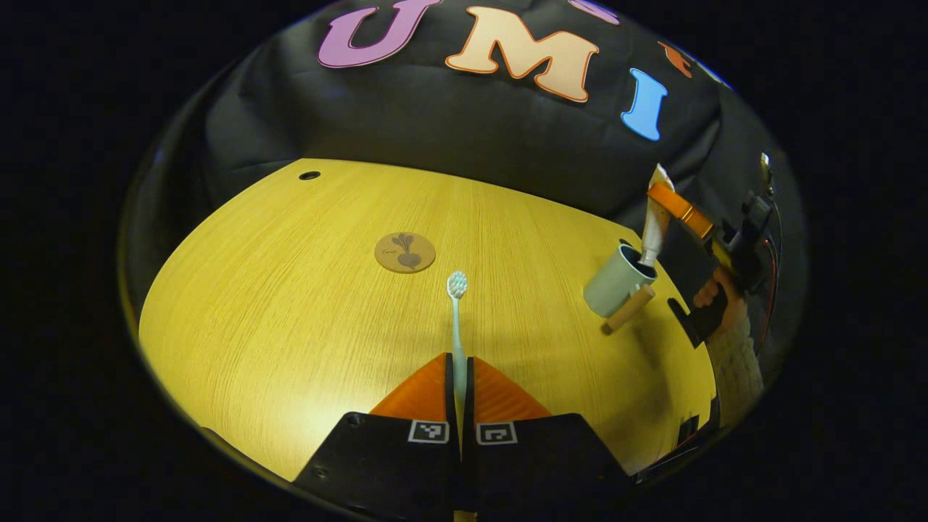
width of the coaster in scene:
84 mm
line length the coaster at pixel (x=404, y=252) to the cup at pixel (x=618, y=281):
291 mm
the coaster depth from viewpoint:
308 mm
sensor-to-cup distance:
258 mm
